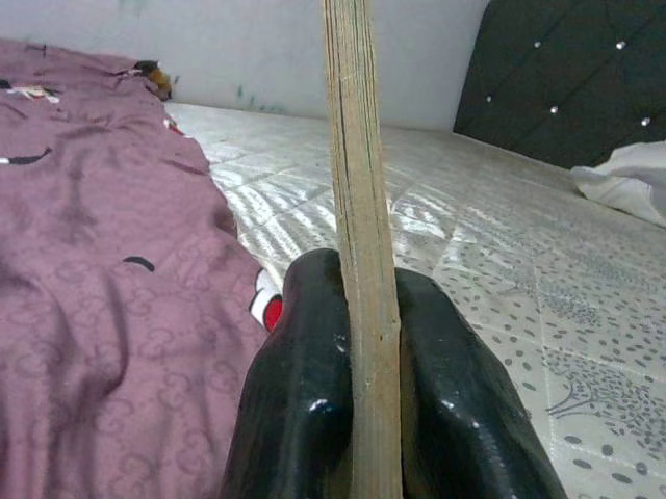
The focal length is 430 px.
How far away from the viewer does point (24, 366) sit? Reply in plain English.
From where the picture was taken, point (24, 366) is about 0.160 meters away.
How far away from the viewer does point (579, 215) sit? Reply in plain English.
From where the picture was taken, point (579, 215) is about 0.773 meters away.
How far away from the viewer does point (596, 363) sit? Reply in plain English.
From where the picture was taken, point (596, 363) is about 0.319 meters away.
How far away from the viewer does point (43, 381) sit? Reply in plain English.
From where the picture was taken, point (43, 381) is about 0.160 meters away.
